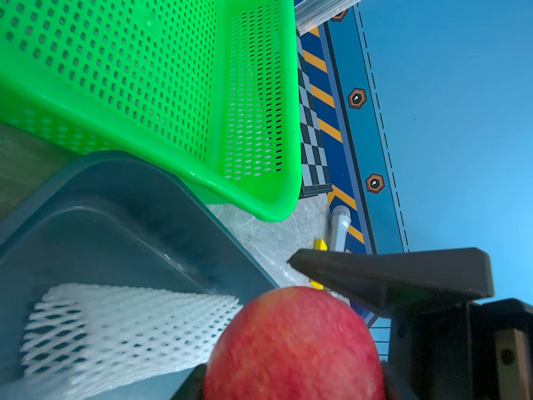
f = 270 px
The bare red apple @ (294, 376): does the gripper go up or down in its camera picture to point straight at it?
up
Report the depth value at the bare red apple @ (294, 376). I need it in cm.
~7.5 cm
